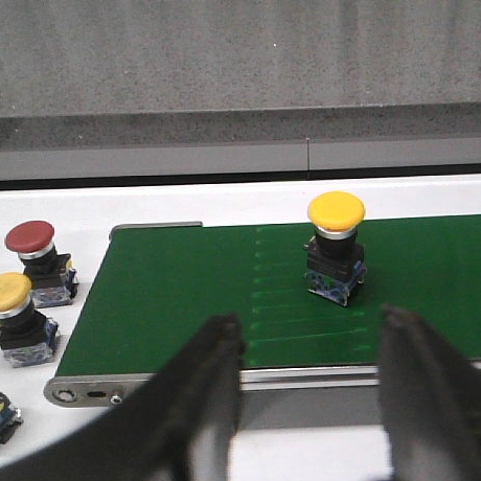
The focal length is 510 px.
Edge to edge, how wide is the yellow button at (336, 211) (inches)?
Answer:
1.4 in
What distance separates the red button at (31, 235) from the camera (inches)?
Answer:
17.0 in
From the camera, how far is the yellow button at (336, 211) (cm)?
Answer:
33.5 cm
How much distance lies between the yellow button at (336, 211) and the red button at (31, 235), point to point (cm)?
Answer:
26.6 cm
